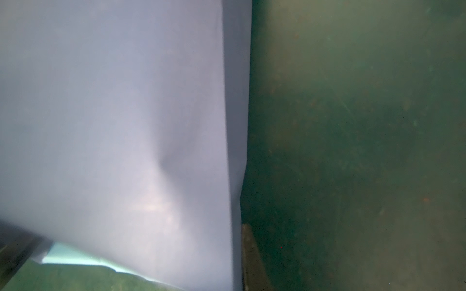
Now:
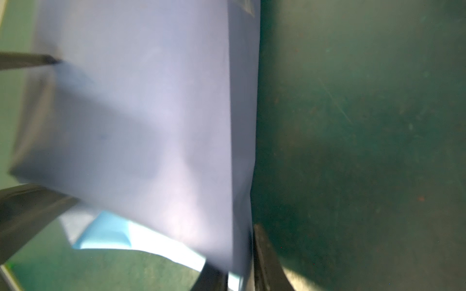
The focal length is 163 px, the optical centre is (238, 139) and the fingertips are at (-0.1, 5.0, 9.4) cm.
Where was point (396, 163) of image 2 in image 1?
[400, 161]
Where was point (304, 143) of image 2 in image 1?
[303, 139]
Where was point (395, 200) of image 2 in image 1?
[399, 201]
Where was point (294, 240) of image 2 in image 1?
[291, 247]
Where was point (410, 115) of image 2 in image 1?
[414, 111]
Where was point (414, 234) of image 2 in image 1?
[418, 237]
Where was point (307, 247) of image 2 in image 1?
[305, 254]
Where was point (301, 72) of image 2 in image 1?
[300, 60]
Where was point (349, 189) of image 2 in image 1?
[351, 189]
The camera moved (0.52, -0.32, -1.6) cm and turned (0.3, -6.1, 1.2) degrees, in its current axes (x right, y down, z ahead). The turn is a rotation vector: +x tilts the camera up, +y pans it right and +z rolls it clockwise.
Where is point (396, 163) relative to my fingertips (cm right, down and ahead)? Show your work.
Match in image 1: (400, 161)
Lens distortion: small
Corrected for the turn = (400, 161) rotated by (-0.3, 6.1, -1.2) degrees = (439, 161)
Shift in x = 439 - 396 = 43 px
Pixels from centre = 439 - 238 = 201 px
Depth = (focal length * move right - pixels from centre * move ahead) / shift = (163 * 0.52 - 201 * (-1.6)) / 43 = (84.76 - (-321.6)) / 43 = 406.36 / 43 = 9.5 cm
Right of the camera = (x - centre x) * depth / focal length = (396 - 238) * 9.5 / 163 = 9.2 cm
Down from the camera = (y - centre y) * depth / focal length = (163 - 139) * 9.5 / 163 = 1.4 cm
Offset = (right, down, depth) - fingertips = (9.2, 1.4, 9.5) - (-0.1, 5.0, 9.4) = (9.3, -3.6, 0.1) cm
Would the fingertips close on that exact spot? no
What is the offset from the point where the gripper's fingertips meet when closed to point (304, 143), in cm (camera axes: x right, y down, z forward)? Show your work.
Match in image 1: (303, 139)
Lens distortion: small
Corrected for the turn = (303, 139) rotated by (-0.3, 6.1, -1.2) degrees = (324, 138)
Shift in x = 324 - 304 = 20 px
Pixels from centre = 324 - 238 = 86 px
Depth = (focal length * move right - pixels from centre * move ahead) / shift = (163 * 0.52 - 86 * (-1.6)) / 20 = (84.76 - (-137.6)) / 20 = 222.36 / 20 = 11.1 cm
Right of the camera = (x - centre x) * depth / focal length = (304 - 238) * 11.1 / 163 = 4.5 cm
Down from the camera = (y - centre y) * depth / focal length = (143 - 139) * 11.1 / 163 = 0.3 cm
Offset = (right, down, depth) - fingertips = (4.5, 0.3, 11.1) - (-0.1, 5.0, 9.4) = (4.6, -4.7, 1.7) cm
Would the fingertips close on that exact spot? no
